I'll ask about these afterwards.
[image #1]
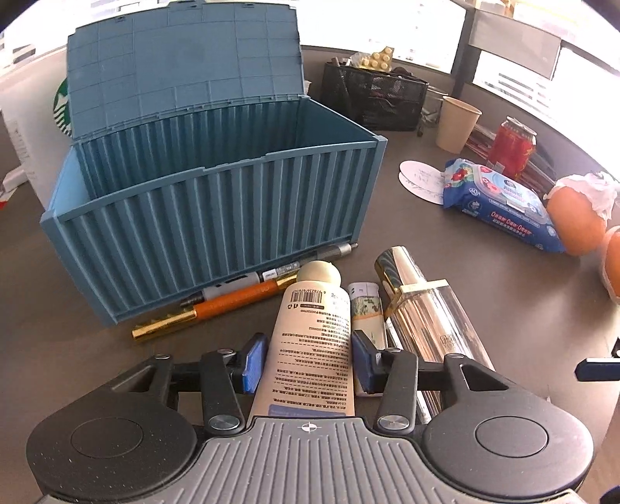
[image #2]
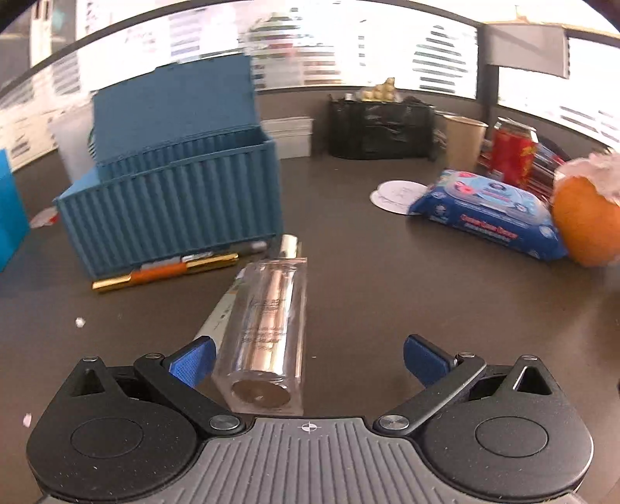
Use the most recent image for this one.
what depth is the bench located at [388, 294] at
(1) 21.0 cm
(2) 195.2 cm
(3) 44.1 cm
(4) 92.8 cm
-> 1
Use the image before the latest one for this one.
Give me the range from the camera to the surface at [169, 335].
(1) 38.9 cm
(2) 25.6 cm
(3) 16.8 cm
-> 3
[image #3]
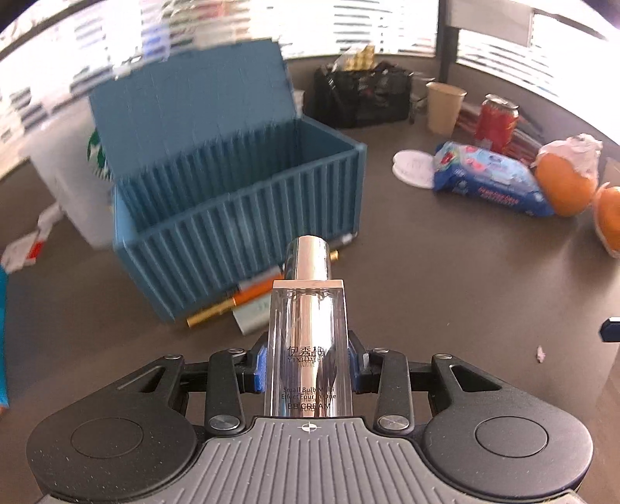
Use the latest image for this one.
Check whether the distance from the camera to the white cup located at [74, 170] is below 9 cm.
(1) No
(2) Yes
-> 1
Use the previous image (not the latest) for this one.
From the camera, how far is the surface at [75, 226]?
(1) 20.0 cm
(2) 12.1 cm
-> 1
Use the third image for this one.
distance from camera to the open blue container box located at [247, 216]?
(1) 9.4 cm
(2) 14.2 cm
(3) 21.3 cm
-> 3
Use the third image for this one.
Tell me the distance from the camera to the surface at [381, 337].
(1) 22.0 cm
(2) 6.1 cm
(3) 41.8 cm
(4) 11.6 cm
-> 1
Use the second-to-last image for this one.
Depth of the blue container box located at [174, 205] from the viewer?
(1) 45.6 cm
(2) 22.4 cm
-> 2
